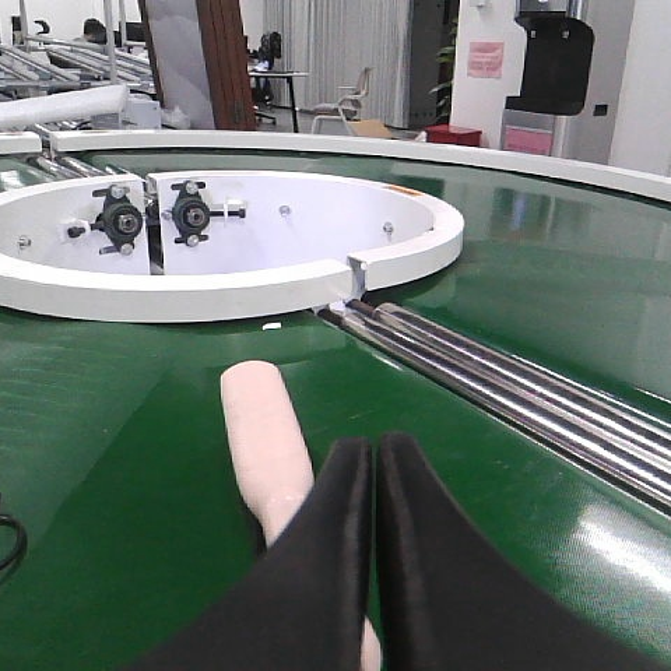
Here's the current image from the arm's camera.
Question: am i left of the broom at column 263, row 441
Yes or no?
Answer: No.

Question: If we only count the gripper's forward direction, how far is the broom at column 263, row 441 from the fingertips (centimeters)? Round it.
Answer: 21 centimeters.

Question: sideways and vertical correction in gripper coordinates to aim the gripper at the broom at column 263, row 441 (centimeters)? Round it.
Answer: Left 5 centimeters, down 12 centimeters.

